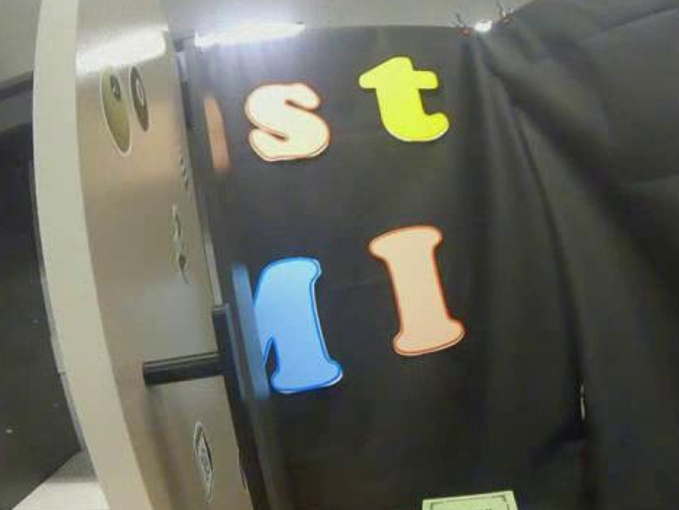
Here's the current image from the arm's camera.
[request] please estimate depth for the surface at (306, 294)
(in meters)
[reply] 0.948 meters
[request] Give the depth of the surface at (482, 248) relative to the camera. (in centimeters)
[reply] 102.7 centimeters
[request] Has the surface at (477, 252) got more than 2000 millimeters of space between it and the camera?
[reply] no
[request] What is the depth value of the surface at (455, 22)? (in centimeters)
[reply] 118.7 centimeters
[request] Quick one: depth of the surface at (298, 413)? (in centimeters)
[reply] 91.1 centimeters
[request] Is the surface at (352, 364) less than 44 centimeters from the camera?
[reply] no
